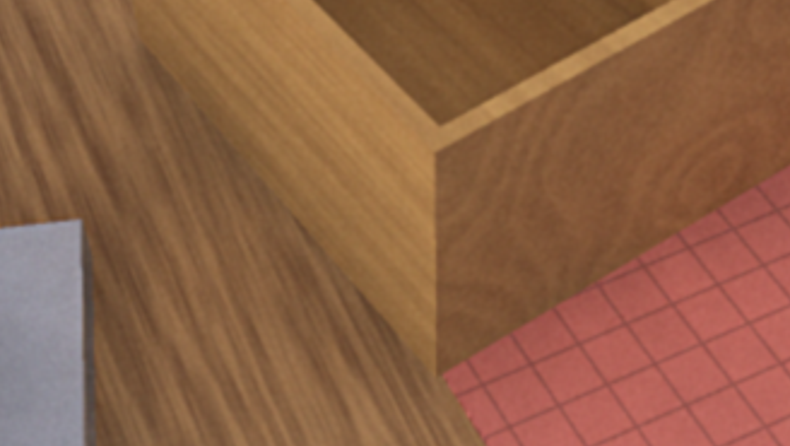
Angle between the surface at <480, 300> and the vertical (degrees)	0 degrees
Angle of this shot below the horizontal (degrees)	51 degrees
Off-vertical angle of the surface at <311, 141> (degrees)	0 degrees
